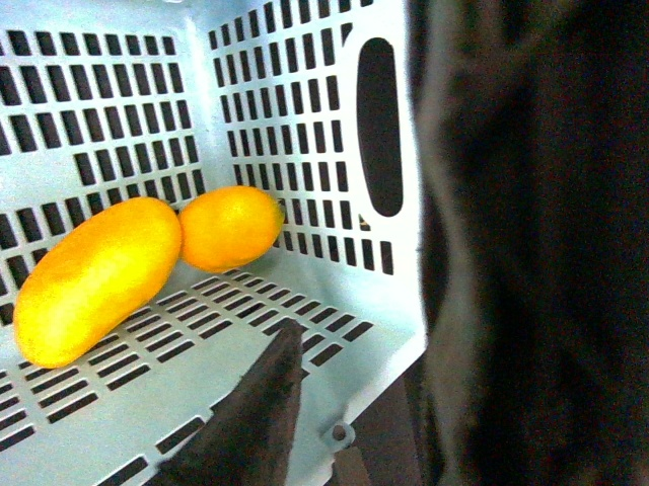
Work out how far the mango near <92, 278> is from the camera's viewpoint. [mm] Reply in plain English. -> The image puts the mango near <92, 278> at a depth of 242 mm.
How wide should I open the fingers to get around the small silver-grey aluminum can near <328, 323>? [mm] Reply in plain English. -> I don't see the small silver-grey aluminum can anywhere in the frame.
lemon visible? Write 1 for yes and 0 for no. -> 1
